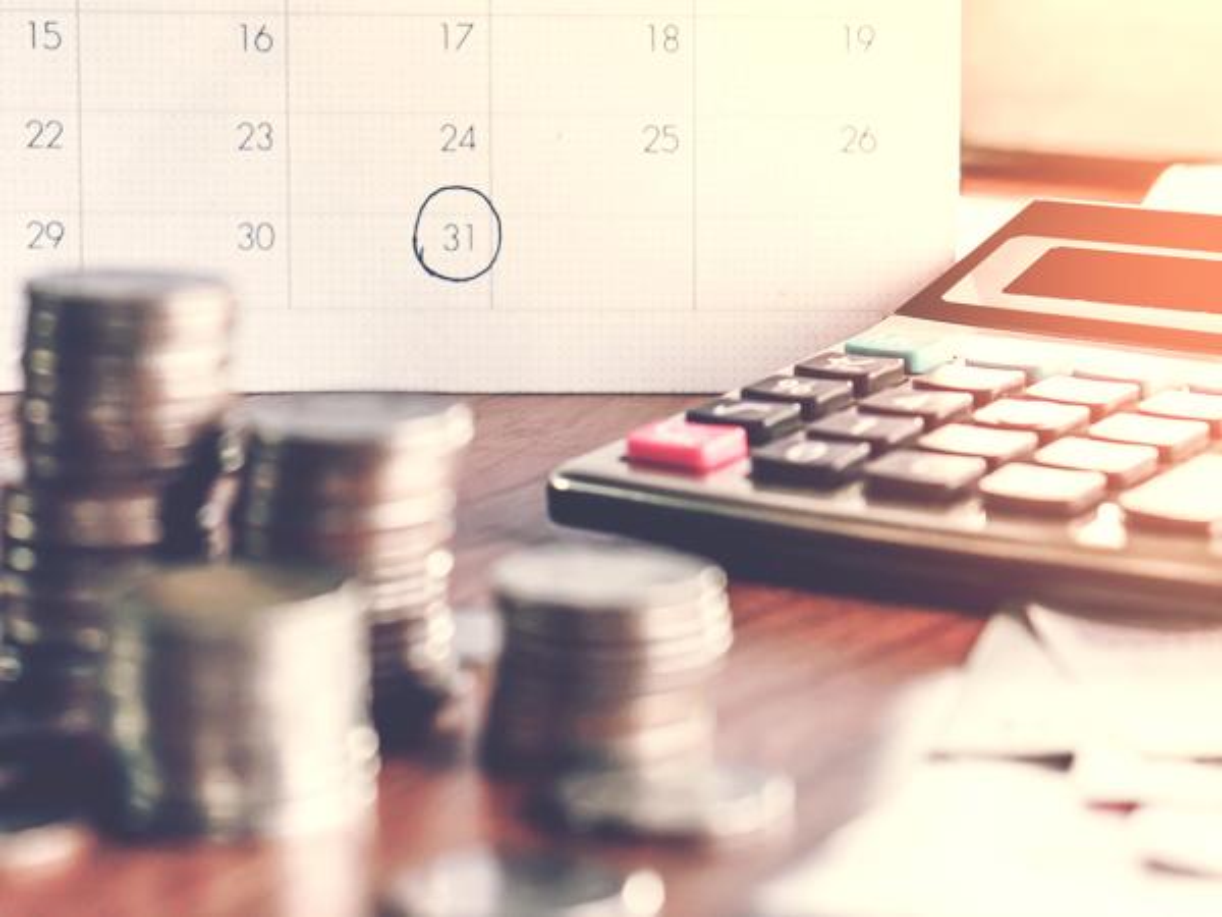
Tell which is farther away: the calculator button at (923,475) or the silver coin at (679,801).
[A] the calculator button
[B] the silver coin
A
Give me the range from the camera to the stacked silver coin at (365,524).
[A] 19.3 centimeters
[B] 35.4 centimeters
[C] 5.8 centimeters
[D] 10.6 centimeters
B
